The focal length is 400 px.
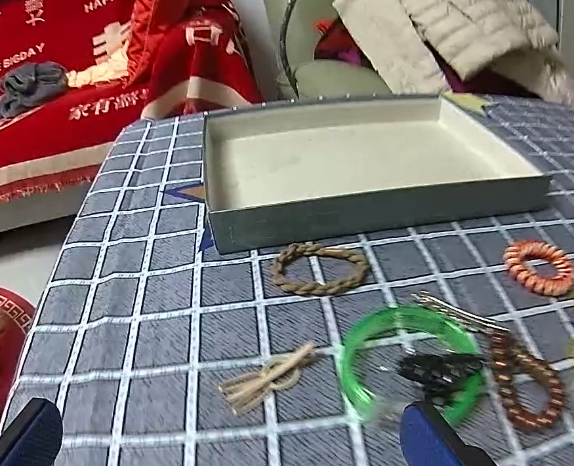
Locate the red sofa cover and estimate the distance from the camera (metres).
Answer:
(67, 54), 1.317 metres

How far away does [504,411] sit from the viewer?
17.1 cm

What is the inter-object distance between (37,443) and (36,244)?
142.1 cm

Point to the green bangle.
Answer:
(349, 349)

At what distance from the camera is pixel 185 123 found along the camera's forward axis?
1.671 feet

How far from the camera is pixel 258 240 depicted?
281 millimetres

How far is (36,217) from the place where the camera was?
1.11 m

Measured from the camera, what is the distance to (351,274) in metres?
0.25

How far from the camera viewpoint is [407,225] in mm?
296

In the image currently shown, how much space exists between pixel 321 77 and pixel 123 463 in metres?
0.86

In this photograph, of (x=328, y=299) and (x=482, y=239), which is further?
(x=482, y=239)

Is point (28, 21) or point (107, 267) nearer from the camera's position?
point (107, 267)

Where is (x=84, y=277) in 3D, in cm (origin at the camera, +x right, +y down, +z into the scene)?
(-14.8, 3.0, 27.0)

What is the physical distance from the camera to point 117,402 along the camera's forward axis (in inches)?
7.32

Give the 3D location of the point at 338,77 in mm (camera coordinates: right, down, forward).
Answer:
(119, -344, 843)

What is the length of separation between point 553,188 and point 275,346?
32.8 centimetres

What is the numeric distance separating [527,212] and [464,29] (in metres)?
0.57

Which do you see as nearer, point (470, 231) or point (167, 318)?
point (167, 318)

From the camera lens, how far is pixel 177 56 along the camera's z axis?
90.4cm
